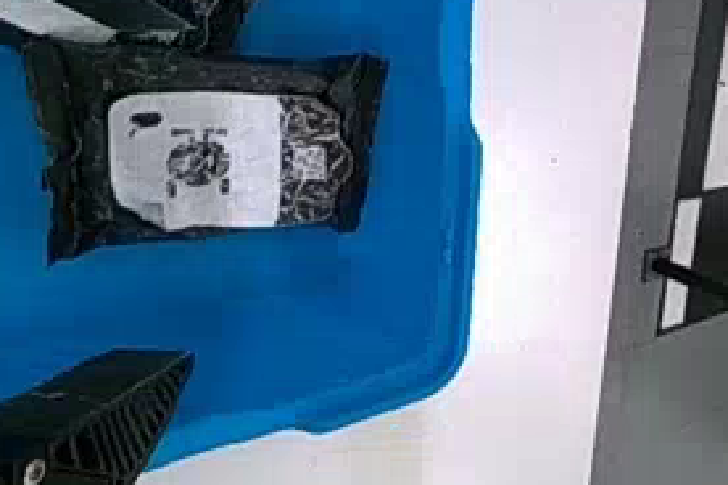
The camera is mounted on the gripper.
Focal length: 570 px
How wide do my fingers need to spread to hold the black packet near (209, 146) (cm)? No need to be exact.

Maybe 7cm.

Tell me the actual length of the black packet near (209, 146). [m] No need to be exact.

Around 0.13m long.

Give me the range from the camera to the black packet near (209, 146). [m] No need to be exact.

Close to 0.22m.

